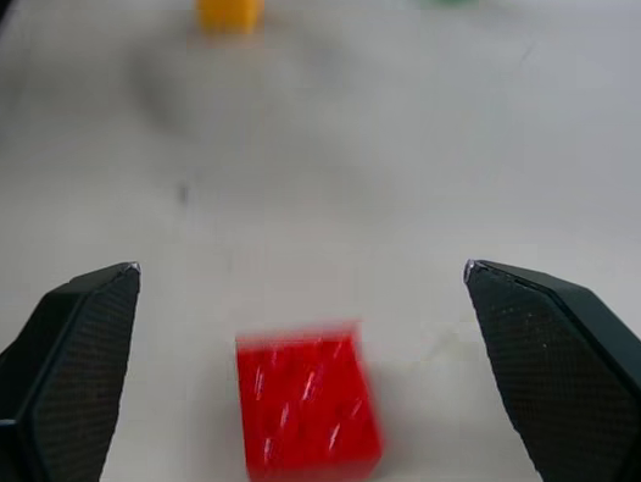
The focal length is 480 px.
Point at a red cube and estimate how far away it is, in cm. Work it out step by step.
Position in the image: (308, 405)
Endpoints: (242, 419), (371, 403)
Size in the image = sqrt((371 - 242)^2 + (419 - 403)^2) = 130 px
True size ≈ 2.9 cm
Distance from the camera = focal length * true size / size in the image = 480 * 2.9 / 130 = 10.7 cm
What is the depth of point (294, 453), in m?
0.102
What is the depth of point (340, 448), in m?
0.103
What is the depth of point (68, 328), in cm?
6.8
